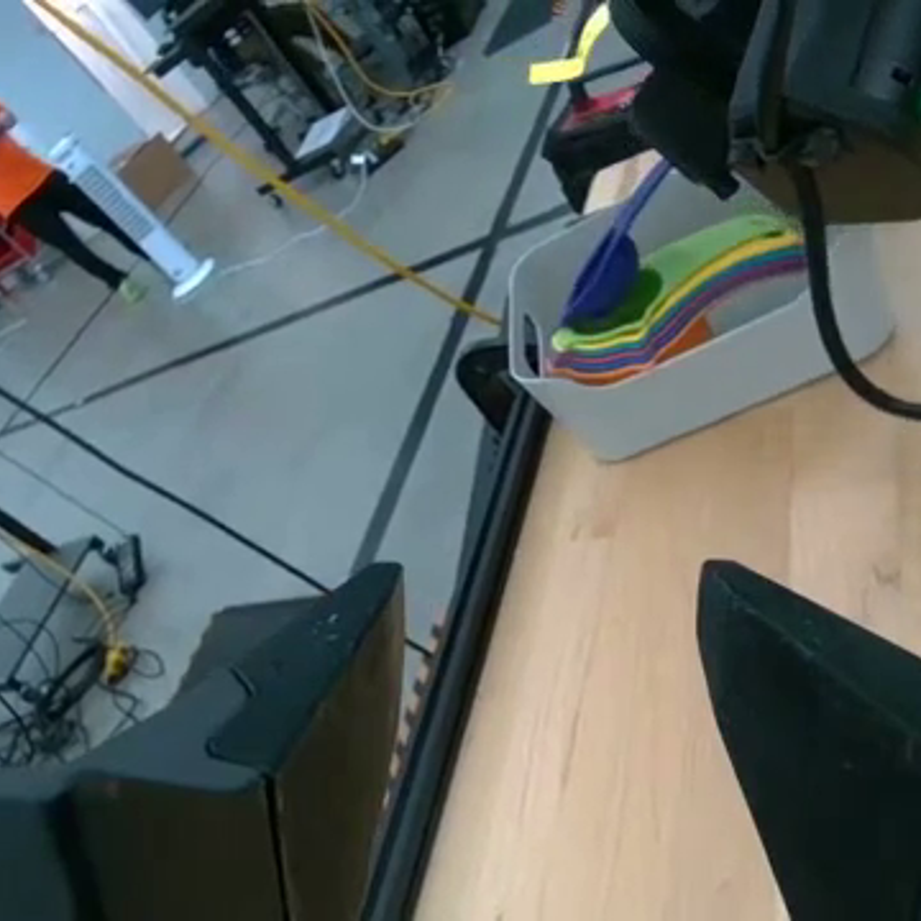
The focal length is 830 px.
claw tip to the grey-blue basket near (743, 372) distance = 355 mm
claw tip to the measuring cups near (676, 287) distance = 366 mm
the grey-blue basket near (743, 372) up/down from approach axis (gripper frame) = down by 45 mm
